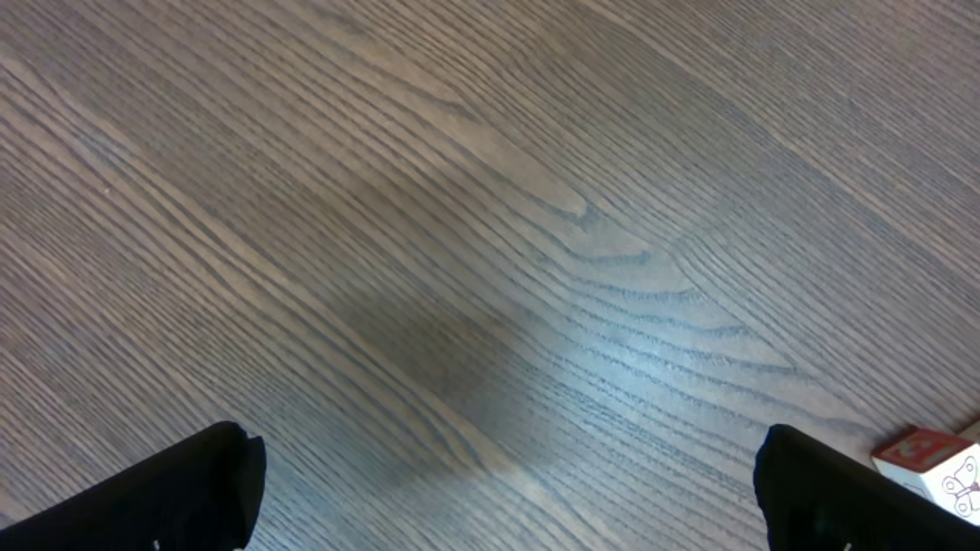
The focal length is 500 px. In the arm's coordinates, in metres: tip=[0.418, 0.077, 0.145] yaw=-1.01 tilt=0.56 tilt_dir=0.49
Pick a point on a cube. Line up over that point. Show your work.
Cube: at (927, 461)
Where the gripper would land: (475, 375)
Offset right in the image ≈ 0.205 m
Offset up in the image ≈ -0.035 m
Image right, in the arm's axes = (cos(yaw), sin(yaw)) = (cos(-1.01), sin(-1.01)) = (0.532, -0.847)
Image up, in the arm's axes = (-sin(yaw), cos(yaw)) = (0.847, 0.532)
Move = offset right × image right + offset up × image up = 0.205 × (0.532, -0.847) + (-0.035) × (0.847, 0.532) = (0.079, -0.192) m
New position = tip + move = (0.418, 0.077) + (0.079, -0.192) = (0.497, -0.115) m
Length of the move = √(0.079² + (-0.192)²) = 0.208 m
Lined up before the move (within 0.02 m)? 0.208 ≥ 0.02, so no
